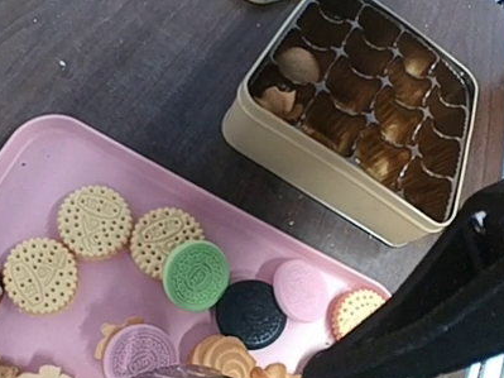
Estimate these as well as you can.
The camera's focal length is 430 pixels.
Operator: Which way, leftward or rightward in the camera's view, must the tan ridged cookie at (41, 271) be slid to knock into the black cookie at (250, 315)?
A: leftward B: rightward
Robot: B
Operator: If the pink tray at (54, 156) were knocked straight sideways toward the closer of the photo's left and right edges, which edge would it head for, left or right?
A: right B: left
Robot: B
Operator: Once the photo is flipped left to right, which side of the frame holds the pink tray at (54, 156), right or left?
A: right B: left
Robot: A
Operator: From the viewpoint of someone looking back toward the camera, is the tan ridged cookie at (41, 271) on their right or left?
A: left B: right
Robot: B
